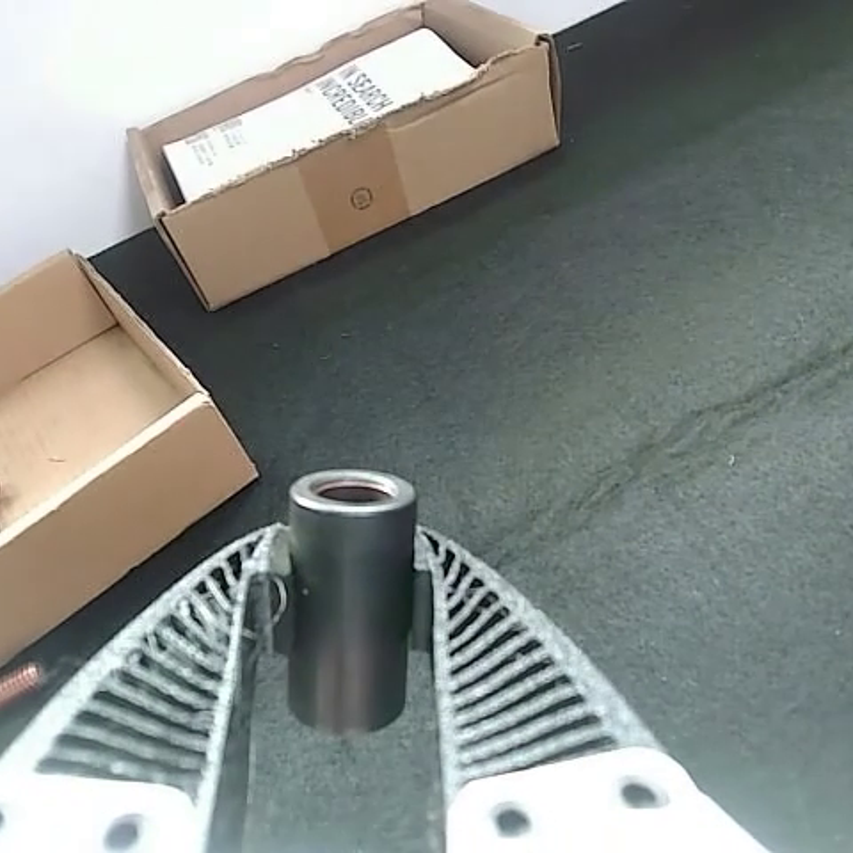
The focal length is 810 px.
The sleeve is approximately 1.9 centimetres in width.
Physically, the sleeve is about 4.1 centimetres in length.
The depth of the sleeve is 12.0 centimetres.
